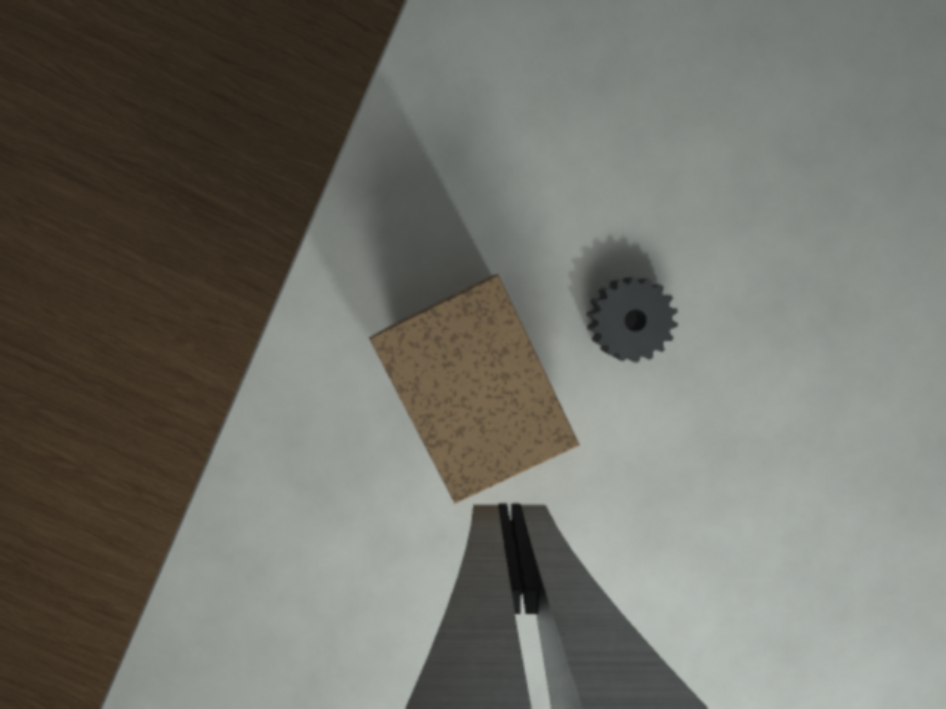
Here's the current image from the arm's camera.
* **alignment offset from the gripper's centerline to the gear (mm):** 88 right, then 32 up
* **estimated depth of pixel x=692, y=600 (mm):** 342
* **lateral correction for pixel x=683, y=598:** right
